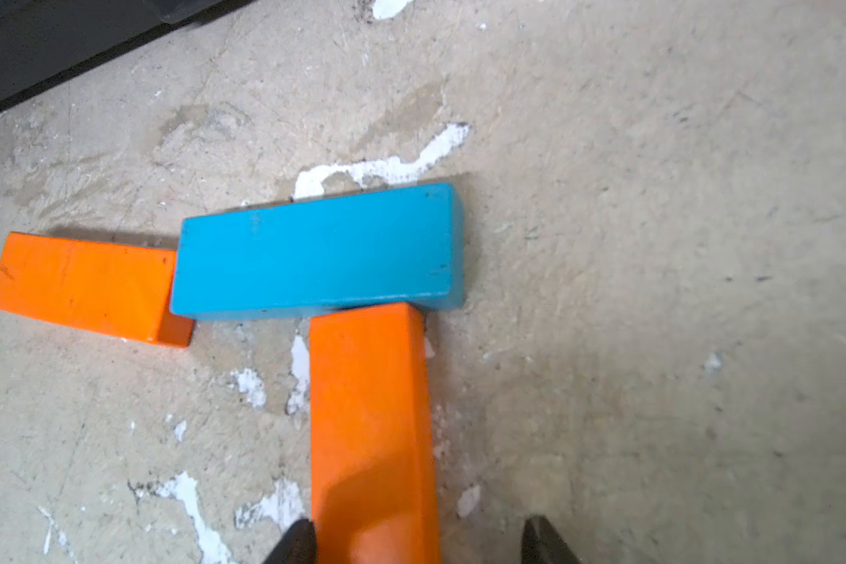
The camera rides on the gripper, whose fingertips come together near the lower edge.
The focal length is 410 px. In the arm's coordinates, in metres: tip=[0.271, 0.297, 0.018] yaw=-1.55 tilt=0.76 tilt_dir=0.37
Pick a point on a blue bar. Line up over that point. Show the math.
Blue bar: at (319, 255)
Going straight down, the gripper lands at: (418, 543)
Offset right in the picture ≈ -0.028 m
Offset up in the picture ≈ 0.067 m
Picture right, in the arm's axes = (cos(yaw), sin(yaw)) = (cos(-1.55), sin(-1.55)) = (0.021, -1.000)
Picture up, in the arm's axes = (-sin(yaw), cos(yaw)) = (1.000, 0.021)
Move = offset right × picture right + offset up × picture up = -0.028 × (0.021, -1.000) + 0.067 × (1.000, 0.021) = (0.066, 0.029) m
Target = tip + move = (0.271, 0.297) + (0.066, 0.029) = (0.337, 0.326) m
Length of the move = √(0.066² + 0.029²) = 0.072 m
Lined up before moving (within 0.02 m)? 0.072 ≥ 0.02, so no
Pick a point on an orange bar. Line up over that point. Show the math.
Orange bar: at (373, 417)
Going straight down, the gripper lands at: (418, 543)
Offset right in the picture ≈ -0.010 m
Offset up in the picture ≈ 0.026 m
Picture right, in the arm's axes = (cos(yaw), sin(yaw)) = (cos(-1.55), sin(-1.55)) = (0.021, -1.000)
Picture up, in the arm's axes = (-sin(yaw), cos(yaw)) = (1.000, 0.021)
Move = offset right × picture right + offset up × picture up = -0.010 × (0.021, -1.000) + 0.026 × (1.000, 0.021) = (0.026, 0.011) m
Target = tip + move = (0.271, 0.297) + (0.026, 0.011) = (0.297, 0.308) m
Length of the move = √(0.026² + 0.011²) = 0.028 m
Lined up before moving (within 0.02 m)? 0.028 ≥ 0.02, so no
